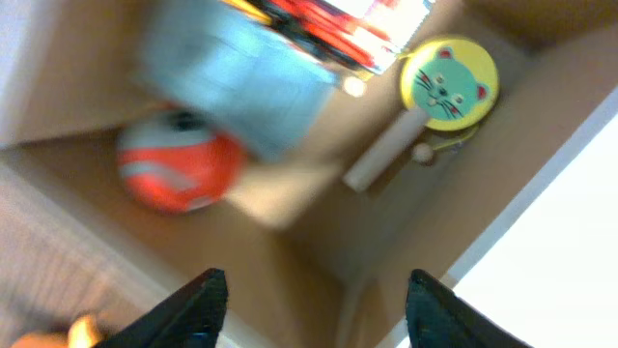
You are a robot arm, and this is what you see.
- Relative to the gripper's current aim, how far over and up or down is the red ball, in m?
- left by 0.071 metres; up by 0.012 metres
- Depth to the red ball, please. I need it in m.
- 0.159 metres
